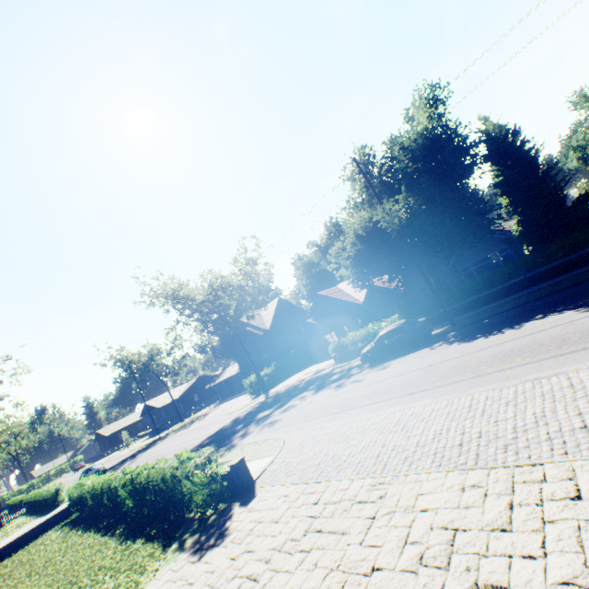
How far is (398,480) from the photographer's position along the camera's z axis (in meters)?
6.25

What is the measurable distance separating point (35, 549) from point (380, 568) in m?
22.0

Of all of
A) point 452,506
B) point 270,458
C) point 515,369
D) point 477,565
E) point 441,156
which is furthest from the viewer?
point 441,156

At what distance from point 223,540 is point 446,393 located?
293 inches

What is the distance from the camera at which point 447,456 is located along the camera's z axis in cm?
618

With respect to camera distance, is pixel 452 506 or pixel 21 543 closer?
pixel 452 506

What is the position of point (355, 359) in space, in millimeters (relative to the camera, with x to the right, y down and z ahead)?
(4897, 5191, 23562)

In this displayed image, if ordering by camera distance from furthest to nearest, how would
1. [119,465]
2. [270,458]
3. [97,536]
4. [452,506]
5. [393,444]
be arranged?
[119,465] → [97,536] → [270,458] → [393,444] → [452,506]

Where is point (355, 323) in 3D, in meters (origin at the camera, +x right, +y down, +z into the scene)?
(7.38, 3.49, 35.50)

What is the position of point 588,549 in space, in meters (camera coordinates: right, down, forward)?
(3.34, 2.90, 3.34)

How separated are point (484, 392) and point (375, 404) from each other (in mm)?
4254

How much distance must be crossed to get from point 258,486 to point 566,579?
8.23m

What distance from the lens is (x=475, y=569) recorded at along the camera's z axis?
3.76 m

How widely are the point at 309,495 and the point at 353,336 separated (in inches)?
727

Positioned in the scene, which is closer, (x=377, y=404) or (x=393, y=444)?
(x=393, y=444)

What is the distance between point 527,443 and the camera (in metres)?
5.38

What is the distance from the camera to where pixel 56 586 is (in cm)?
980

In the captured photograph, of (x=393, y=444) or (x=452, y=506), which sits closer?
(x=452, y=506)

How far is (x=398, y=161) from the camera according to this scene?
21.0 m

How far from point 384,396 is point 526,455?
6.82 metres

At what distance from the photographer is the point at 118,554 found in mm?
9820

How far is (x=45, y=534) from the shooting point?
62.0 feet

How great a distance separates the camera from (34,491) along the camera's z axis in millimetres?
39219
